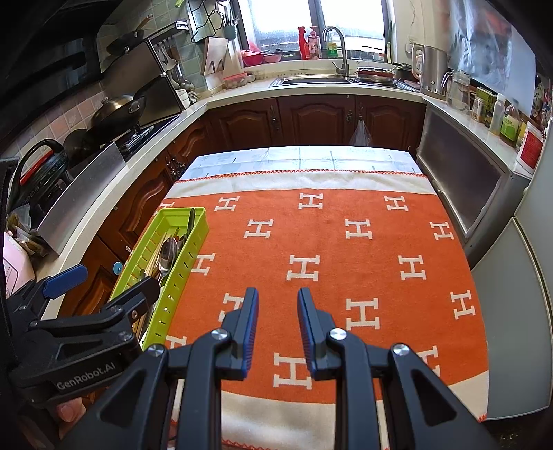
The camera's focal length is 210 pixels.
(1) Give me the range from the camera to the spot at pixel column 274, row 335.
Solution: around 0.252 metres
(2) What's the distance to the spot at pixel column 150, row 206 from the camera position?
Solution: around 0.593 metres
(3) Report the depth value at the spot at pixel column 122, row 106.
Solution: around 0.496 metres
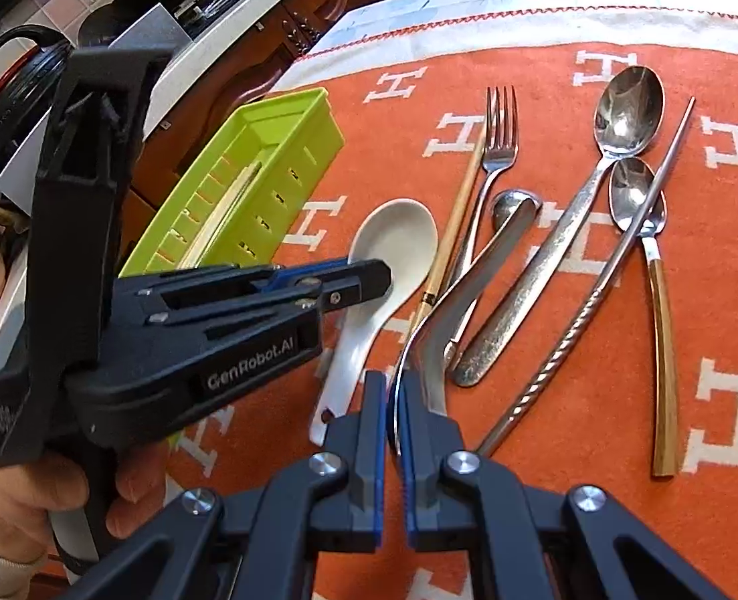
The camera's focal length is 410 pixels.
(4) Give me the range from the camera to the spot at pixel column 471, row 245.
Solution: around 0.196 metres
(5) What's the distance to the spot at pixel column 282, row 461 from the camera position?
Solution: around 0.189 metres
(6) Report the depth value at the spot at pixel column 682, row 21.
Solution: around 0.196 metres
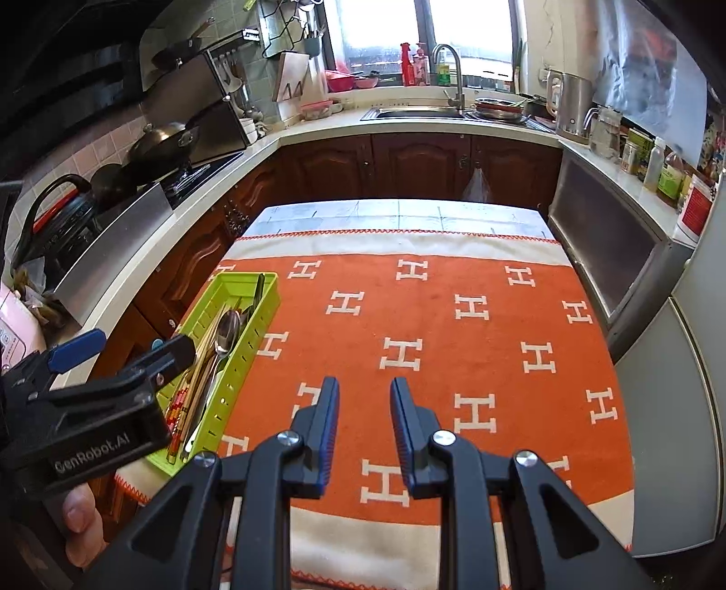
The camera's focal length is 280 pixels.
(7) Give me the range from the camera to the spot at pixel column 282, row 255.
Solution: around 0.481 metres
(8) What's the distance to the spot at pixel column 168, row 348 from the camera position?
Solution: around 0.111 metres
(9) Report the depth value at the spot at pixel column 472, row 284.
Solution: around 0.384 metres
